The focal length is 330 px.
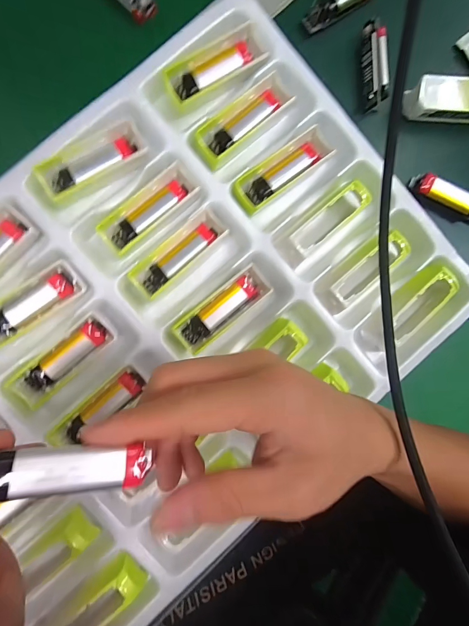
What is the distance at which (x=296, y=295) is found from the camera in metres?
0.26

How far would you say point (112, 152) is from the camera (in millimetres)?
247

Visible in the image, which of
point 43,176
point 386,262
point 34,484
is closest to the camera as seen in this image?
point 34,484

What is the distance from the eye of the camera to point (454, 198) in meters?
0.27

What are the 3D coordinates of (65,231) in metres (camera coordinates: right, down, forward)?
(-0.125, -0.060, 0.241)

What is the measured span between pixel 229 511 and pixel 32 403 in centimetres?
18.3

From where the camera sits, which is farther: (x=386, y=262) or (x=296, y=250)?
(x=296, y=250)

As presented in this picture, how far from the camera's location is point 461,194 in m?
0.27

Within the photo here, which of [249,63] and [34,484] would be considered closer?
[34,484]

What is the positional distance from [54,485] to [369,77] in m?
0.35

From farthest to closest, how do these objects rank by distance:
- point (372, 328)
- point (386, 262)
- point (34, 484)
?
1. point (372, 328)
2. point (386, 262)
3. point (34, 484)

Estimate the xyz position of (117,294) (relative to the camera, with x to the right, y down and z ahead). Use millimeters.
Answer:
(-88, -14, 246)

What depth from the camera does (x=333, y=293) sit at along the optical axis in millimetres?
252

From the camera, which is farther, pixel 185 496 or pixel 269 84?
pixel 269 84

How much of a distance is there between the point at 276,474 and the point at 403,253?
206 millimetres

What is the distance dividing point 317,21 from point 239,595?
1.566 feet

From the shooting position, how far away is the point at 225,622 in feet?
0.82

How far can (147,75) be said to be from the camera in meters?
0.25

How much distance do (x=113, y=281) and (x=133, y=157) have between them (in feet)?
0.31

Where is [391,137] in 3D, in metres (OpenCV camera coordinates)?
(0.087, -0.097, 0.181)

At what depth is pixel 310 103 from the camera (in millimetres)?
260

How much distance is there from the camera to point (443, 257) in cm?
26.4

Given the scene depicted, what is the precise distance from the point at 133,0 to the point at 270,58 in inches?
4.69
